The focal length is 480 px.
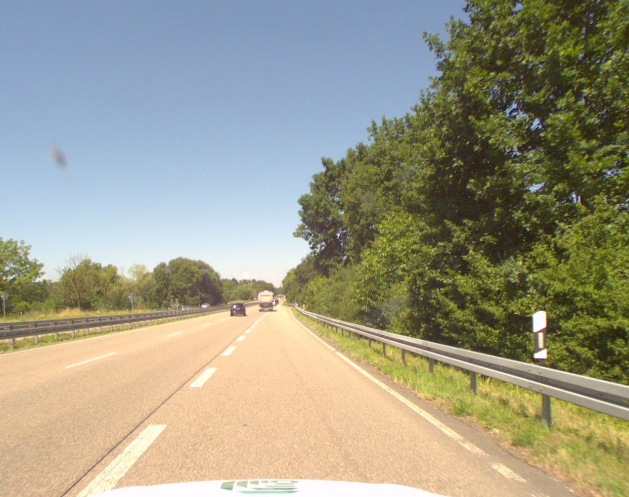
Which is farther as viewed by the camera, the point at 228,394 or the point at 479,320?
the point at 479,320

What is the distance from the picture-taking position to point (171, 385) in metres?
8.74

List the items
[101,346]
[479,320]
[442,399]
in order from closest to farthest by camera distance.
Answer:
[442,399], [479,320], [101,346]

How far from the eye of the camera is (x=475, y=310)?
10.7m

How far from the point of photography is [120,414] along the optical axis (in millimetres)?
6375

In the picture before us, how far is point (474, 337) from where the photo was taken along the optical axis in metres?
11.1

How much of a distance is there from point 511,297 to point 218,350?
31.7 ft

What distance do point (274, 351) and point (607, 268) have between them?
9972 mm

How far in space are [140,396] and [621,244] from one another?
869 centimetres

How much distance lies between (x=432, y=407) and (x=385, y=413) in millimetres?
871

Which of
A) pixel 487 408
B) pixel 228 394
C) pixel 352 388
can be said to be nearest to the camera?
pixel 487 408

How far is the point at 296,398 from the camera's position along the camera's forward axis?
7641mm

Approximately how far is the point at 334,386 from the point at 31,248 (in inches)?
1998

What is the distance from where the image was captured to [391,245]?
1944cm

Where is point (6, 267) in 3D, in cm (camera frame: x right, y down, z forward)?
(-3519, 199, 5041)

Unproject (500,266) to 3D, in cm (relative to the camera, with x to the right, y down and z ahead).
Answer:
(345, 38, 969)

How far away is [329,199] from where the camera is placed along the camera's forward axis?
138 ft

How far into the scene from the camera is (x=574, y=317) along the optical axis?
822 centimetres

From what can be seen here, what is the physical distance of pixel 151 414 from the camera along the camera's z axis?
6293 millimetres

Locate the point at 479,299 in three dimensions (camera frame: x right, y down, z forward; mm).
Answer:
(3428, 1114, 10723)

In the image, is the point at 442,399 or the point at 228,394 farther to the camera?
the point at 228,394

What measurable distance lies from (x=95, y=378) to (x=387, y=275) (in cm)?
1239

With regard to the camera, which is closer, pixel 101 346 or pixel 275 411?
pixel 275 411
